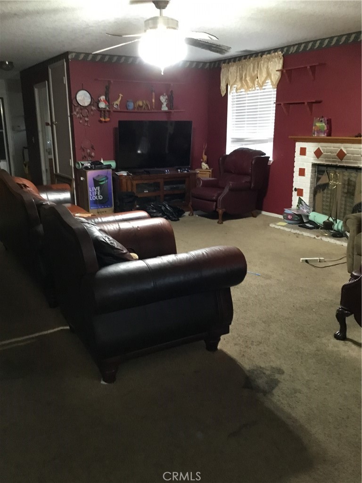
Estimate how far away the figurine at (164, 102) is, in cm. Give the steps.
Edge pixels: (163, 94), (164, 110)
Physical size ≈ 28.0 cm
Apparent size = √((164 - 163)² + (110 - 94)²) = 16 px
Focal length ≈ 430 px
Depth = focal length × physical size / apparent size = 430 × 28.0 / 16 = 752.5 cm
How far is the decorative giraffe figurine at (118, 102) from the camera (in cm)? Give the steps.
Edge pixels: (119, 93), (115, 110)
Physical size ≈ 26.3 cm
Apparent size = √((119 - 115)² + (110 - 93)²) = 17 px
Depth = focal length × physical size / apparent size = 430 × 26.3 / 17 = 665.2 cm
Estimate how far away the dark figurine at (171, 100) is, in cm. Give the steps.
Edge pixels: (170, 90), (171, 110)
Physical size ≈ 33.7 cm
Apparent size = √((171 - 170)² + (110 - 90)²) = 20 px
Depth = focal length × physical size / apparent size = 430 × 33.7 / 20 = 724.6 cm
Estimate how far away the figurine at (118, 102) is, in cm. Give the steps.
Edge pixels: (119, 93), (116, 109)
Physical size ≈ 25.9 cm
Apparent size = √((119 - 116)² + (109 - 93)²) = 16 px
Depth = focal length × physical size / apparent size = 430 × 25.9 / 16 = 696.1 cm
